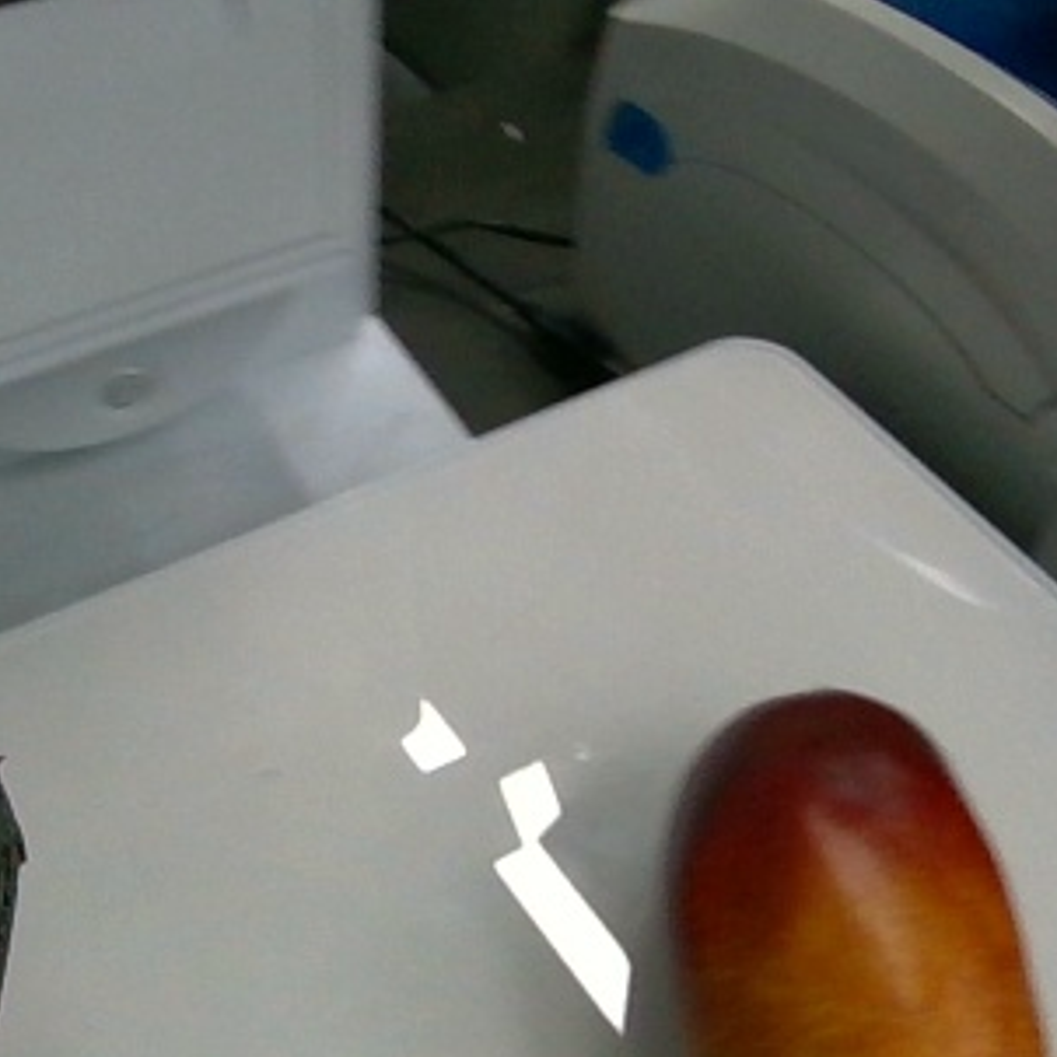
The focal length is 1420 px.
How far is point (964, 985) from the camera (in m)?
0.226
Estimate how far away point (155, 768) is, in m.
0.316
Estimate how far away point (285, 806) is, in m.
0.310
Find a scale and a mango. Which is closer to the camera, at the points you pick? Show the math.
Scale: pixel (85, 131), depth ≈ 30.6 cm
Mango: pixel (855, 1006), depth ≈ 22.2 cm
Compare the depths: 22.2 < 30.6
Closer: mango
